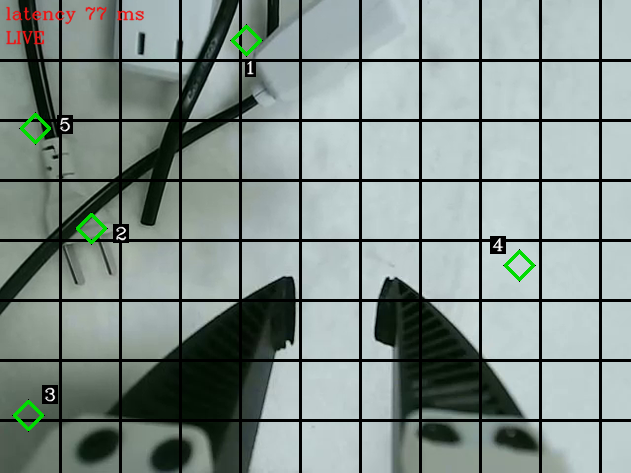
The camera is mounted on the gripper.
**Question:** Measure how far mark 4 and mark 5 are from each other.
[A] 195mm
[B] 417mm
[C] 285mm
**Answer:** A

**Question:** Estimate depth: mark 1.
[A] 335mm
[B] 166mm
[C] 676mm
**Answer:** B

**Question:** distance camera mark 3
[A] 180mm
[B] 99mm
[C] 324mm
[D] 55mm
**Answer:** A

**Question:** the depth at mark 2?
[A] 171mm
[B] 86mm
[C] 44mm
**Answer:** A

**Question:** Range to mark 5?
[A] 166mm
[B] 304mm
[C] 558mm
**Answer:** A

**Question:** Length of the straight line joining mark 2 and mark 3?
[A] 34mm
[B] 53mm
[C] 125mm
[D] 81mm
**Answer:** D

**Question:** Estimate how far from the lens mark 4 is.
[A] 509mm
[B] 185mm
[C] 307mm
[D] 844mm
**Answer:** B

